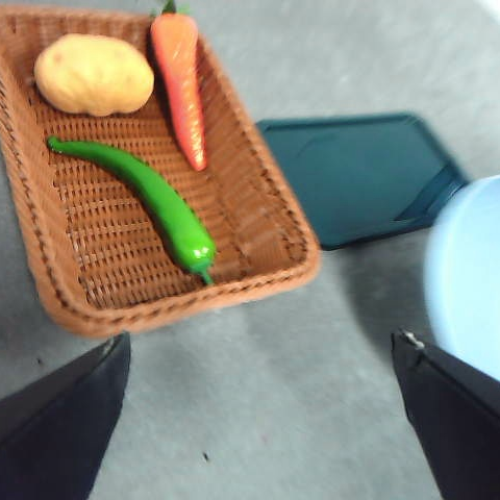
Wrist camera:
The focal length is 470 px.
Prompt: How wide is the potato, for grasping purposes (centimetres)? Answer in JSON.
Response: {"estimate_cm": 6.3}

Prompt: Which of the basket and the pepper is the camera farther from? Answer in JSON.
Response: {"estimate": "pepper"}

